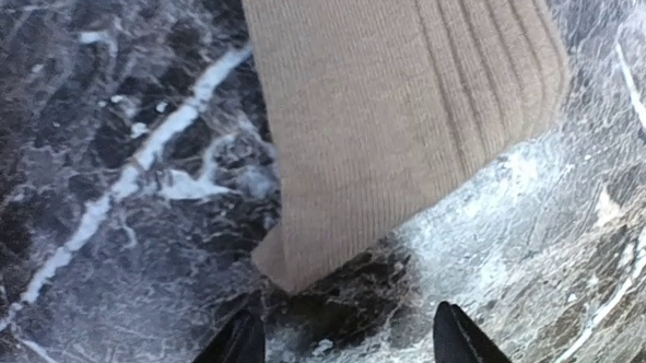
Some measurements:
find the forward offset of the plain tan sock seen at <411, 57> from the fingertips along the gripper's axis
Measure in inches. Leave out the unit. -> 1.6
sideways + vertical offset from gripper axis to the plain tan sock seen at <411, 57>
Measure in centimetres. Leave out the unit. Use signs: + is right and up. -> [+1.8, +6.0]
